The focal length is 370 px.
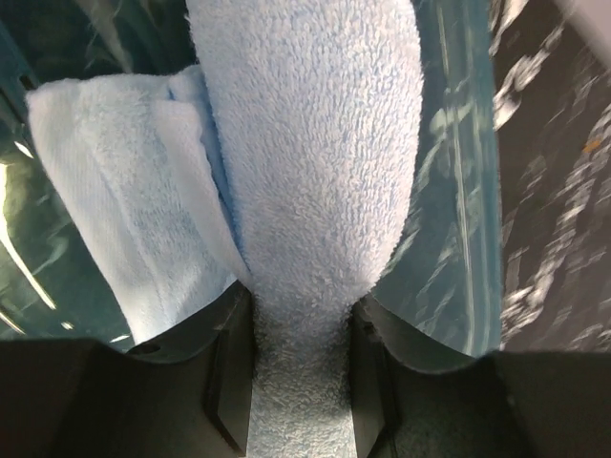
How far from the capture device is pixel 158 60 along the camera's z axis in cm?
14.2

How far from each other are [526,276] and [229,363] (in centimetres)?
30.8

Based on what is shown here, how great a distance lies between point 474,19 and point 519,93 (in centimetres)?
6.4

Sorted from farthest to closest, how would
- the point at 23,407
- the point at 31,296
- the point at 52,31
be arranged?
the point at 31,296 > the point at 52,31 > the point at 23,407

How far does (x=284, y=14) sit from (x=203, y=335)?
77 millimetres

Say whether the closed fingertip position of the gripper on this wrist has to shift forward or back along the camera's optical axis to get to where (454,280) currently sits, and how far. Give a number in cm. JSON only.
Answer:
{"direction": "forward", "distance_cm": 12.1}

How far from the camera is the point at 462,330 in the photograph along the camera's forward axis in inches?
11.64

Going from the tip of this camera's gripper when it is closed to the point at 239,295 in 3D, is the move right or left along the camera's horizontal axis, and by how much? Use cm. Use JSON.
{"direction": "left", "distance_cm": 1.8}

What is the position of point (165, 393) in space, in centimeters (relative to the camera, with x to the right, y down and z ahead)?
(-1.9, 2.2, 5.0)

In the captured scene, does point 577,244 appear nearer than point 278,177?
No

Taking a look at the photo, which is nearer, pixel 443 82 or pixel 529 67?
pixel 443 82

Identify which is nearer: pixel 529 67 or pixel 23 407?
pixel 23 407

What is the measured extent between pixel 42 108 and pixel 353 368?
12.7cm

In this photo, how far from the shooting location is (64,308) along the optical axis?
154mm

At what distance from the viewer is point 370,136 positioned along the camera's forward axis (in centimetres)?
9.8

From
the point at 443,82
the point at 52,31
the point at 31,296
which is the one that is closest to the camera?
the point at 52,31

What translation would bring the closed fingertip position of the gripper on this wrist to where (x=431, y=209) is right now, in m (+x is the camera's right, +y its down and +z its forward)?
(0.081, -0.034, 0.087)

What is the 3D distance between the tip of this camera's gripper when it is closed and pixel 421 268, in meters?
0.127

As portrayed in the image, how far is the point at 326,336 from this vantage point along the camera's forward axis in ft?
0.378

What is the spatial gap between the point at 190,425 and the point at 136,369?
25mm

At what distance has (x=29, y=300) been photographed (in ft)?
0.482

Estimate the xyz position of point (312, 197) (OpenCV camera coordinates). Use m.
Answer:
(0.002, -0.010, 0.101)

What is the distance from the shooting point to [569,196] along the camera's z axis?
1.001ft

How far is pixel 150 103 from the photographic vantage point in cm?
11.1

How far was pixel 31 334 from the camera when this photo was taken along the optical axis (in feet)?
0.496

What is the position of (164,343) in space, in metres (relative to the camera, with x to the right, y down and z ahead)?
(-0.029, 0.022, 0.074)

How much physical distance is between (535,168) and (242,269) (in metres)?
0.254
